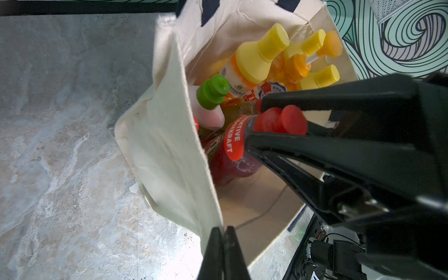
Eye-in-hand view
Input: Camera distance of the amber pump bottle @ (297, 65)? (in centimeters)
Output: The camera is 23.8 cm from the amber pump bottle @ (297, 65).
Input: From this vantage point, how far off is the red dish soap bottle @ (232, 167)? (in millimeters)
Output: Roughly 169 mm from the viewpoint.
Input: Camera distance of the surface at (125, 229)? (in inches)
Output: The depth is 10.3 in.
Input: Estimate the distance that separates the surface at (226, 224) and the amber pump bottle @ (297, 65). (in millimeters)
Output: Close to 232 mm.
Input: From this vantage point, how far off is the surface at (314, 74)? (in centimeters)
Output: The depth is 27.2 cm.
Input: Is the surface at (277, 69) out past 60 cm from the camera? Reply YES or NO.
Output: NO.
